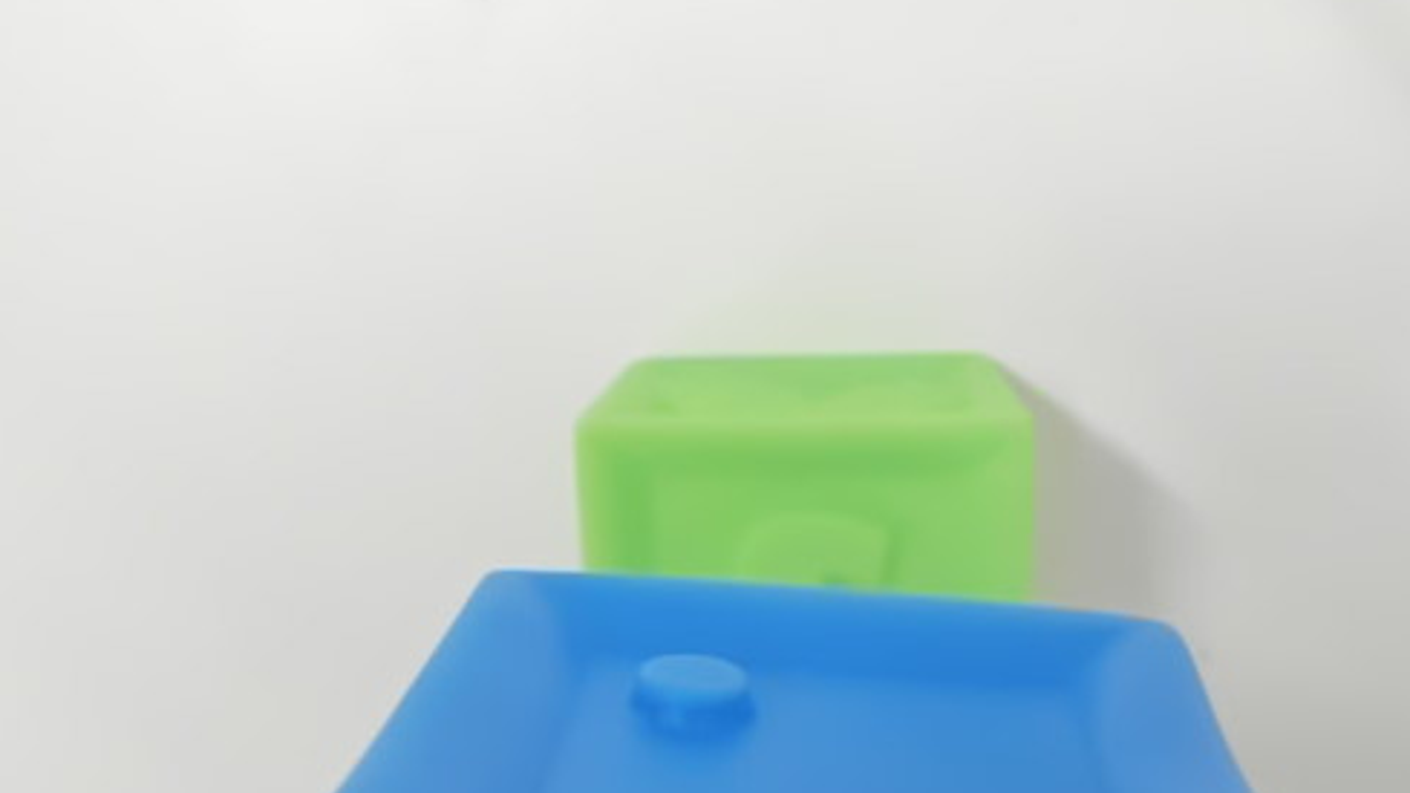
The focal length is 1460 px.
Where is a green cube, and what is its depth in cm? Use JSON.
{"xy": [866, 471], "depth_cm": 16.6}
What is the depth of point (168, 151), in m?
0.20
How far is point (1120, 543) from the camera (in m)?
0.22
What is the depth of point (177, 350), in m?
0.21
